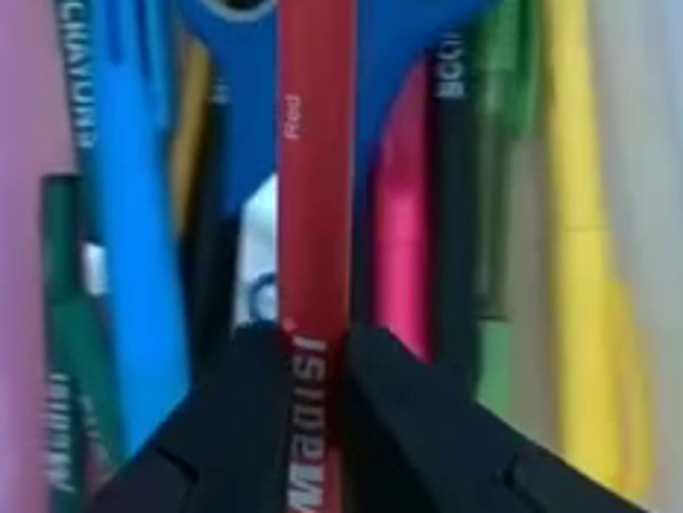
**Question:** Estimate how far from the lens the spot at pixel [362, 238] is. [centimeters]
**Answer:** 19 centimeters

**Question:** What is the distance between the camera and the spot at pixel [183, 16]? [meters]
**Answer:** 0.18 meters

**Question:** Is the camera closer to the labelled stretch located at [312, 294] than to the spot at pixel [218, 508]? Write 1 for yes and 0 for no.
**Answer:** 0

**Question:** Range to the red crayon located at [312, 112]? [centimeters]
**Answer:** 9 centimeters

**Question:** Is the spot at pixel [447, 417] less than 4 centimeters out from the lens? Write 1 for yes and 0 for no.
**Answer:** 0

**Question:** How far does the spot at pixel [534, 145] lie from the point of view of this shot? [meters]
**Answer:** 0.20 meters

